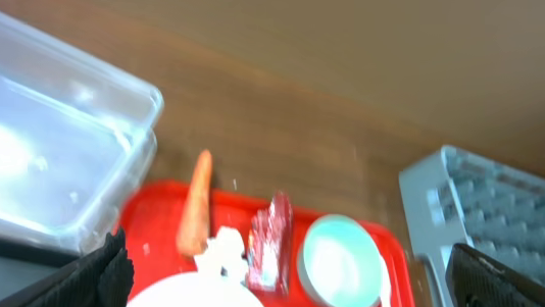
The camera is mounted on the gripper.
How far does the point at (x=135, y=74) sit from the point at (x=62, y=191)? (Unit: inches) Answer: 8.3 inches
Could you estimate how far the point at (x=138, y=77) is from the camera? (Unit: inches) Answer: 20.2 inches
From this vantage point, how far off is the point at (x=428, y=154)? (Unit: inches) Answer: 27.4 inches
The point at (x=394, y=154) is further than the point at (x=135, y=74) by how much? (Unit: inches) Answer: 5.4 inches
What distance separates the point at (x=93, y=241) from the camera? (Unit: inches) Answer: 14.2 inches
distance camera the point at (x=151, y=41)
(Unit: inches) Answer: 22.2 inches
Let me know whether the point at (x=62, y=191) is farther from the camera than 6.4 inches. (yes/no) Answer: Yes
